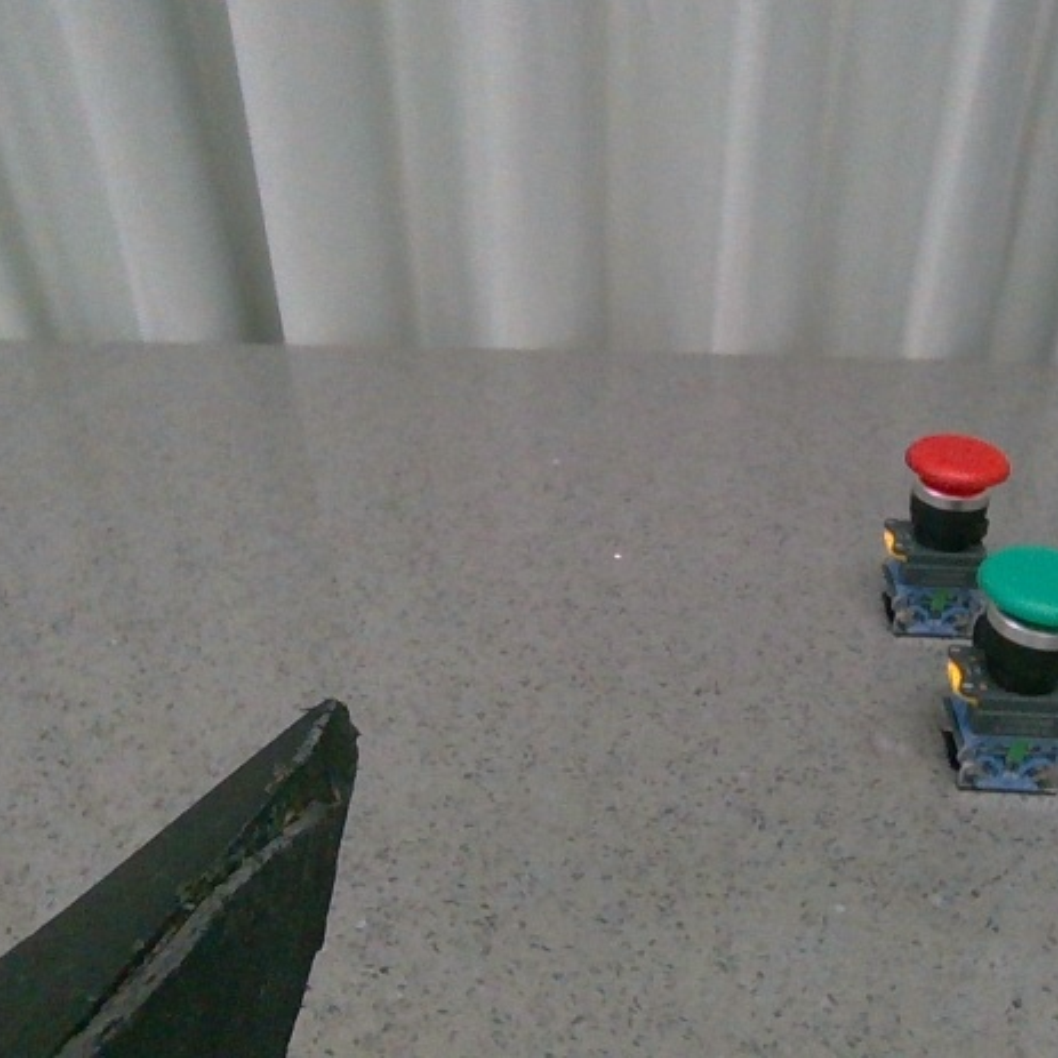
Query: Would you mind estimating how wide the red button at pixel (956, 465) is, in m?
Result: That'd be about 0.036 meters.
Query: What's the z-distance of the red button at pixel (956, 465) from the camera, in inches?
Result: Somewhere near 13.2 inches.
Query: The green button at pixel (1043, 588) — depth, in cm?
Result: I'd say 26.5 centimeters.
